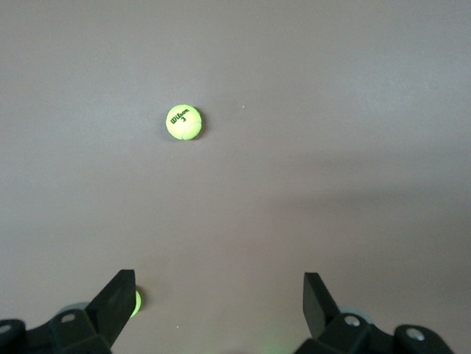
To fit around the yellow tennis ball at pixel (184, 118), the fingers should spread 6.8 cm.
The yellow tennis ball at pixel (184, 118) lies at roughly 54.4 cm from the camera.
